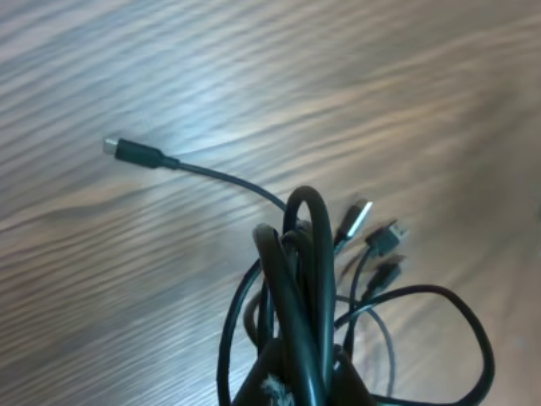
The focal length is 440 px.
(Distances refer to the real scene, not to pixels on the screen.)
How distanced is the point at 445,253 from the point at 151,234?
21.8cm

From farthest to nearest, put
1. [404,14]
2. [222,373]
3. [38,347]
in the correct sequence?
[404,14], [222,373], [38,347]

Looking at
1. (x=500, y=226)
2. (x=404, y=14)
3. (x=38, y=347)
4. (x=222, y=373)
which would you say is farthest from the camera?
(x=500, y=226)

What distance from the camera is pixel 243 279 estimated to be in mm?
278

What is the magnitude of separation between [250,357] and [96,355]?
0.093 meters

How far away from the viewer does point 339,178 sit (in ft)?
0.979

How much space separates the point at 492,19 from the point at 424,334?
0.835ft

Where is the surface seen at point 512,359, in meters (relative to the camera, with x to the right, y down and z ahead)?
(0.213, 0.139, 0.359)

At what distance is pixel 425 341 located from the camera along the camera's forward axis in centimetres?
33.0

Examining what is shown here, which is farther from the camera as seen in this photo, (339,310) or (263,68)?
(339,310)

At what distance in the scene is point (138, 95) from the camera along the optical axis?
25.8cm

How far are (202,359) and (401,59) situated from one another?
24.7 centimetres

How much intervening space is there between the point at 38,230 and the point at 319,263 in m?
0.208

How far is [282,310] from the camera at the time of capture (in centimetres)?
8.4

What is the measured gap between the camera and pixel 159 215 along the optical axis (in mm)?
266

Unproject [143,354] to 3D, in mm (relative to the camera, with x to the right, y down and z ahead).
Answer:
(-76, 92, 269)

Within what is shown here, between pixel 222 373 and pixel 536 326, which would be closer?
pixel 222 373

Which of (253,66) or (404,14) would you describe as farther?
(404,14)

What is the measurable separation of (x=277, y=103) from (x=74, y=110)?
0.117m

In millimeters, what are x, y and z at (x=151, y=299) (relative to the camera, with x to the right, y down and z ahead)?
(-71, 58, 268)

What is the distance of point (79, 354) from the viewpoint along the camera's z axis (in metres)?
0.259

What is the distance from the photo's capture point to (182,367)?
0.276 meters

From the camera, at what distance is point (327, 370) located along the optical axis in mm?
78
